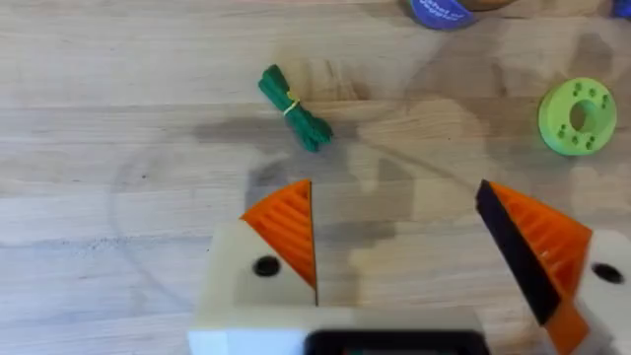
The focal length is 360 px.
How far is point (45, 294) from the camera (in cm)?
37.9
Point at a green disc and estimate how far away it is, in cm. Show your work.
Pixel: (573, 136)
Opposite edges: (538, 116), (616, 116)
Size in the image = 616 - 538 = 78 px
Real size ≈ 9.1 cm
Depth = focal length * real size / size in the image = 360 * 9.1 / 78 = 42.0 cm
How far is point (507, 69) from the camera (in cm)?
42.1
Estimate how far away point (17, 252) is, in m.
0.37
